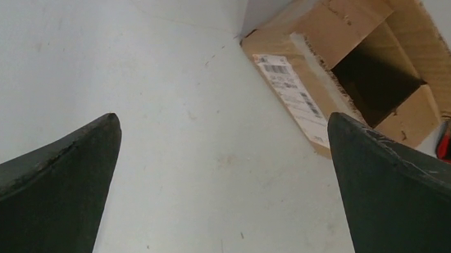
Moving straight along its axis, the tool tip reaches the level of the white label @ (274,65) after 0.159 m.
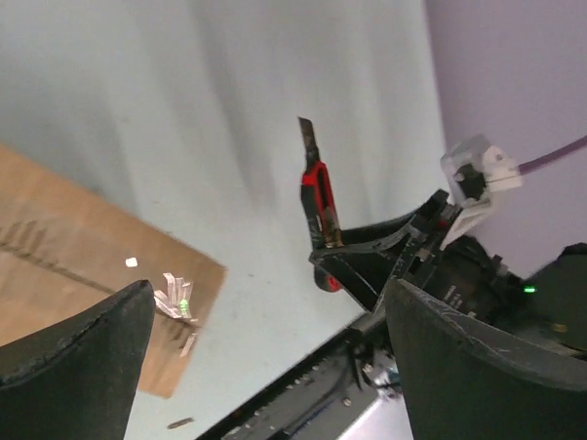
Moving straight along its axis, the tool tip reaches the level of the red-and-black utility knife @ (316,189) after 0.181 m.
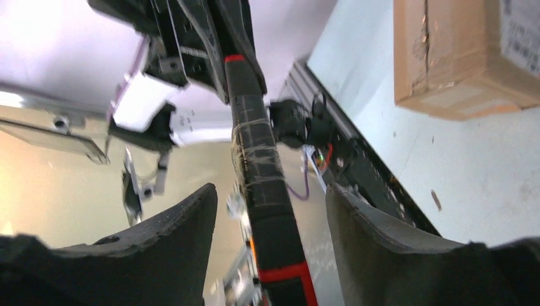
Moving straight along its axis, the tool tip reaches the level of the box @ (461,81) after 0.122 m.
